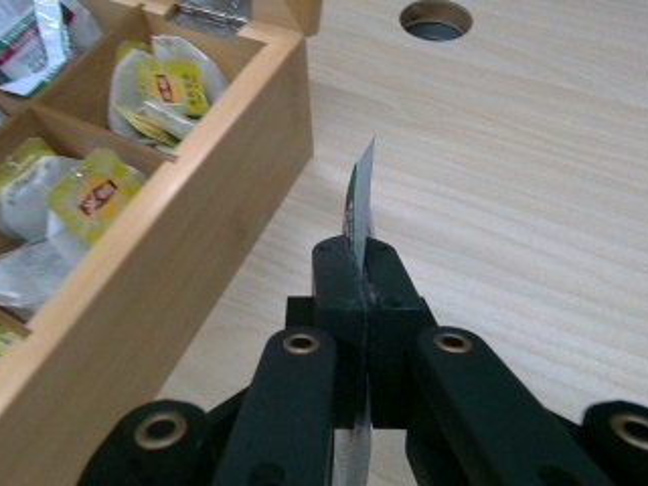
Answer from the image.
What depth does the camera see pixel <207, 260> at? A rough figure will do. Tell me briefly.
Close to 179 millimetres.
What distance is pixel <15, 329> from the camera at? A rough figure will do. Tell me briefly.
The camera is 118 millimetres from pixel <15, 329>.
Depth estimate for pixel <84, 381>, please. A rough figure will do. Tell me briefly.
Pixel <84, 381> sits about 134 millimetres away.
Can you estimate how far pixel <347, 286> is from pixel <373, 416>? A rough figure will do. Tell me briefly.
Roughly 24 millimetres.
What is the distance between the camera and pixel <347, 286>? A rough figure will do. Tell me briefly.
Approximately 84 millimetres.
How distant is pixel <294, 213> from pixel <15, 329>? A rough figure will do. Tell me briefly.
approx 135 millimetres
